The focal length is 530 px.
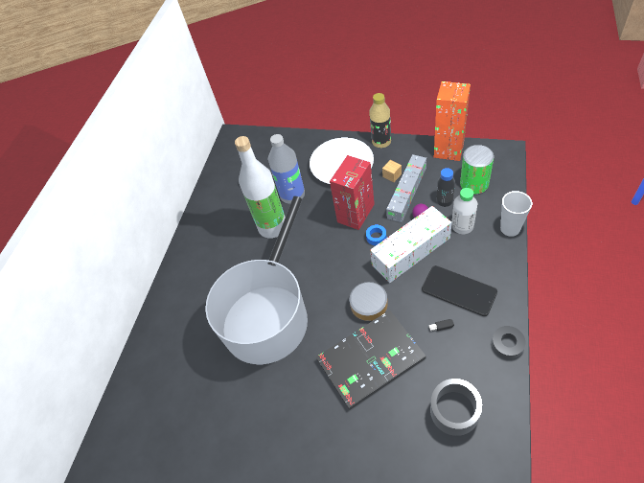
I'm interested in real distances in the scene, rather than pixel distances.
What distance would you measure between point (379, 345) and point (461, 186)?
493 mm

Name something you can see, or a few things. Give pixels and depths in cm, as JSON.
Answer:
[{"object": "can", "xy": [476, 168], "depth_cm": 125.6}, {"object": "pot", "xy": [260, 305], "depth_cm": 123.5}, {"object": "cup", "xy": [512, 218], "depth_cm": 118.6}]

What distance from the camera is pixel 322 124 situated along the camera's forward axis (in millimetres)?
2551

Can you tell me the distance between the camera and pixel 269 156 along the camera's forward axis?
51.11 inches

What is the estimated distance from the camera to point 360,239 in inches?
51.48

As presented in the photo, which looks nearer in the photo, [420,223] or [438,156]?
[420,223]

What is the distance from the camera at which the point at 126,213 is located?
119.3 centimetres

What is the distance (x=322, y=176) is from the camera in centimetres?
142.5

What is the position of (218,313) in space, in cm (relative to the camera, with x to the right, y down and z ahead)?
(-22.8, 16.1, 118.9)

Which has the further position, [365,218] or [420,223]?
[365,218]

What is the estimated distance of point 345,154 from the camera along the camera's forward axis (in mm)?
1475

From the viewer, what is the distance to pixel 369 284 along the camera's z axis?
1.190 m

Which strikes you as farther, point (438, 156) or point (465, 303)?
point (438, 156)

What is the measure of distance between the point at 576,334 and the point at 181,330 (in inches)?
52.11

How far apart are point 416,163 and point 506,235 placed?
300mm

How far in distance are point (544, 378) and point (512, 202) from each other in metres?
0.783

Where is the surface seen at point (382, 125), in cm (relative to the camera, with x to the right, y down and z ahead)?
(16.4, -31.3, 140.9)

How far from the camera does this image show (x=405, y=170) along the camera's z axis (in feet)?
4.473
